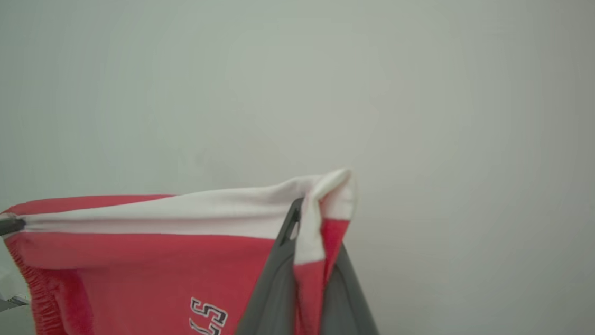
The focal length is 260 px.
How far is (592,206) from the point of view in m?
0.253

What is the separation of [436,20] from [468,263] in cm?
30.2

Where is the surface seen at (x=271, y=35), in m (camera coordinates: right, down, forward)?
(-0.035, -0.177, 0.365)

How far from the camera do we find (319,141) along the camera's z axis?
0.373 m

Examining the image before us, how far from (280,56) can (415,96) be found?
18.8 centimetres

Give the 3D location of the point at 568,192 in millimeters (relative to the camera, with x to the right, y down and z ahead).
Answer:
(302, 26, 260)

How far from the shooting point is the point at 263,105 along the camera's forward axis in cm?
42.7

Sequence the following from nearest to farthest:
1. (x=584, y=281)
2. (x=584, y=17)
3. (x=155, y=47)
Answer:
1. (x=584, y=17)
2. (x=584, y=281)
3. (x=155, y=47)

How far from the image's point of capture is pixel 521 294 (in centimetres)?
30.4

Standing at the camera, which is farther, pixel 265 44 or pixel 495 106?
pixel 265 44

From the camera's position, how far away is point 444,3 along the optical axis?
273mm

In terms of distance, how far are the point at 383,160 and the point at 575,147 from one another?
201 millimetres

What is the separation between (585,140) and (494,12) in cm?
16.3

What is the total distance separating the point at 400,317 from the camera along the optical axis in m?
0.388

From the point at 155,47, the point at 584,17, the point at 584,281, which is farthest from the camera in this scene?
the point at 155,47

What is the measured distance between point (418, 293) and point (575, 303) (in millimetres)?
191

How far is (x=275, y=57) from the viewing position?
375 mm

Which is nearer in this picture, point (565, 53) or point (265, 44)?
point (565, 53)

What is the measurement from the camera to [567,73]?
0.240 m

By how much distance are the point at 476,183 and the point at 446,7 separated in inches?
7.80

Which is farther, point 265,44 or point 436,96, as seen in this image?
point 265,44

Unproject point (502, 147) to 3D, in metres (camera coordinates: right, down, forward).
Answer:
(0.232, -0.024, 0.279)

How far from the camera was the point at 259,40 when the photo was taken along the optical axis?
0.377 meters
